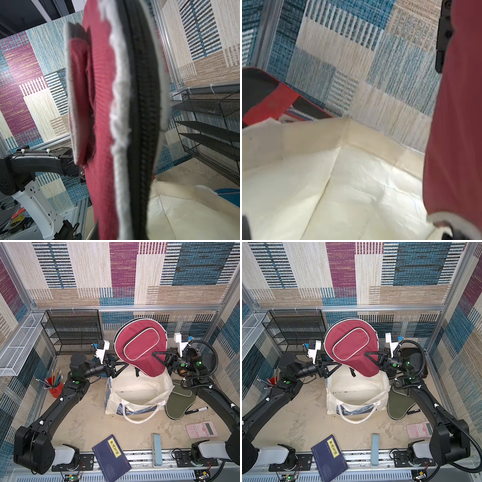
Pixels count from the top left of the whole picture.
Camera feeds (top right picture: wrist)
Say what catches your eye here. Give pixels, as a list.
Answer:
- red band (274, 104)

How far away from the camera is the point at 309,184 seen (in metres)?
0.358

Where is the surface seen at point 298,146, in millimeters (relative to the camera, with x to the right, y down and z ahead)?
(-59, 20, 325)

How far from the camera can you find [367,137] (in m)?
0.363

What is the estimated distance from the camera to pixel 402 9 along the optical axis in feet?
2.241

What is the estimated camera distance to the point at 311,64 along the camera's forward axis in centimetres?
84.7

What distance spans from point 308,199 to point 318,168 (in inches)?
1.51

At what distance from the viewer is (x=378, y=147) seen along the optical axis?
36.3cm

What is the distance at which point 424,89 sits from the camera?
0.747 m

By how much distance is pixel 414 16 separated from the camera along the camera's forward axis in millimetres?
680

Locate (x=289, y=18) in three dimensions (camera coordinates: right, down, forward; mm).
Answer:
(-189, -251, 817)

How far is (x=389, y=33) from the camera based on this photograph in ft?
2.369
